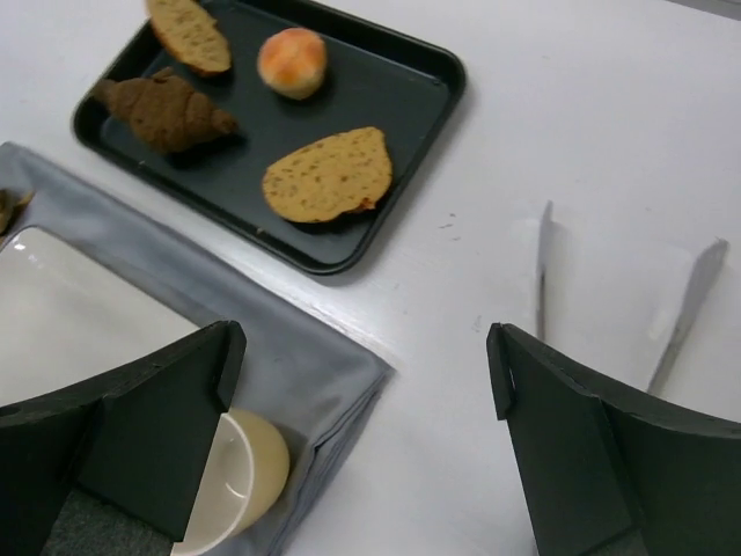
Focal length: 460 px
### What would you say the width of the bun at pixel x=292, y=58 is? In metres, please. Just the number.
0.064

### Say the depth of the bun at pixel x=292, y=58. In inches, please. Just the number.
16.2

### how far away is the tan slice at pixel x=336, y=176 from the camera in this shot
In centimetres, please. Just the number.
38.5

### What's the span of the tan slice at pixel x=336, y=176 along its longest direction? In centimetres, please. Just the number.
11.1

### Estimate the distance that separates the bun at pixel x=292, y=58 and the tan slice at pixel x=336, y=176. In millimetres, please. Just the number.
125

